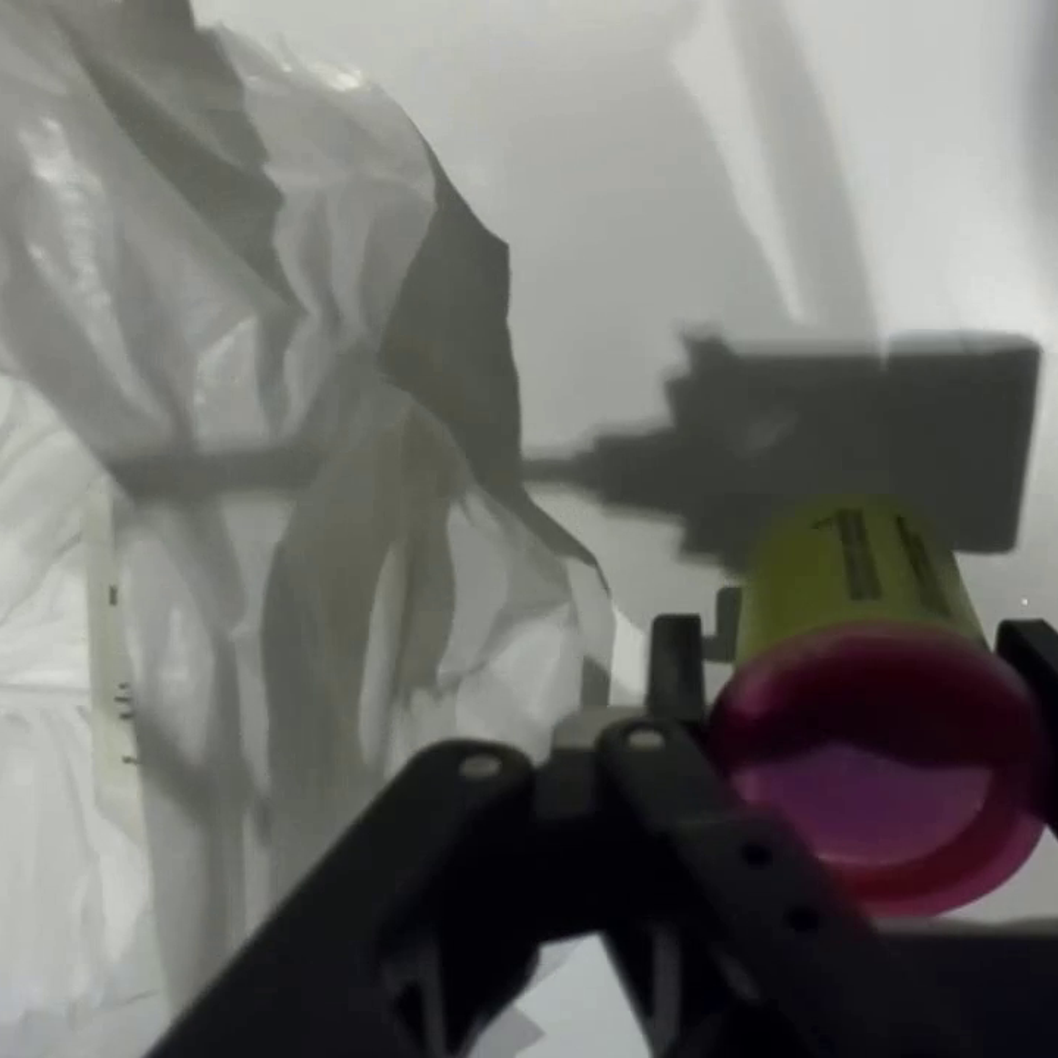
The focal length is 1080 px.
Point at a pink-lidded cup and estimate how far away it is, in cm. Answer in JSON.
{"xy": [883, 736], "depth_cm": 13.8}
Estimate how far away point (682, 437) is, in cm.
20.5
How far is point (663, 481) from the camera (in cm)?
20.9
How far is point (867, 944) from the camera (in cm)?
8.5
